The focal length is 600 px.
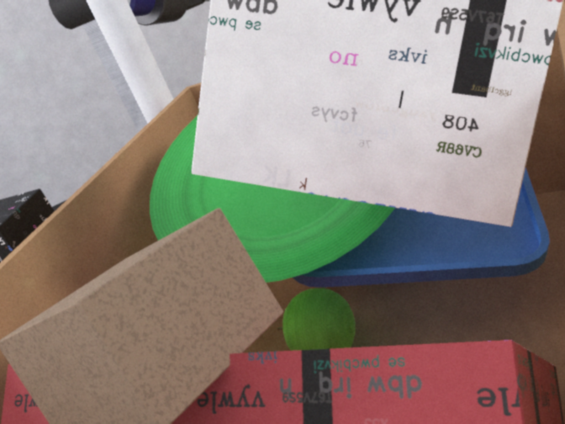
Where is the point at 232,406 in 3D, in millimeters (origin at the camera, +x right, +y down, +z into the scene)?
(-25, 95, 294)

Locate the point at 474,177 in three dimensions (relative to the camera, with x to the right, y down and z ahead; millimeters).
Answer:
(122, -22, 390)

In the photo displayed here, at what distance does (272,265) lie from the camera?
0.452 metres

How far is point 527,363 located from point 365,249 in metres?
0.206

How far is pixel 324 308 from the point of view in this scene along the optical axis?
51.6 cm

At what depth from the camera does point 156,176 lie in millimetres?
553

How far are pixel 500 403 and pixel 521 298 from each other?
313 millimetres

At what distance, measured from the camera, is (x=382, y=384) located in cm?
26.4

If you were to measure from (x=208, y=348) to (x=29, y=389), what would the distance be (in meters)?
0.115

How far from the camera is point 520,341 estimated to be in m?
0.489

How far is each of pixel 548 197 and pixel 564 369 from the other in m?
0.239

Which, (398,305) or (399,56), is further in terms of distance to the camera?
(398,305)

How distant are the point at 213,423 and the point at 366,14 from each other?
26.0 cm

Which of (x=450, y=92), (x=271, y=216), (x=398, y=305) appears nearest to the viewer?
(x=450, y=92)

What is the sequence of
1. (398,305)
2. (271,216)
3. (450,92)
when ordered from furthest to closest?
1. (398,305)
2. (271,216)
3. (450,92)

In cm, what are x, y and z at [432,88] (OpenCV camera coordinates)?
(9.4, -7.8, 38.4)

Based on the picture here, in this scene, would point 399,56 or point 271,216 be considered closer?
point 399,56

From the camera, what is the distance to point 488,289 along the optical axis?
554mm

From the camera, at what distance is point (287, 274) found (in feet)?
1.442

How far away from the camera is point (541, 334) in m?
0.488

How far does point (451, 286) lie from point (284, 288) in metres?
0.186

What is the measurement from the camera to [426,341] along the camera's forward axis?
20.75 inches
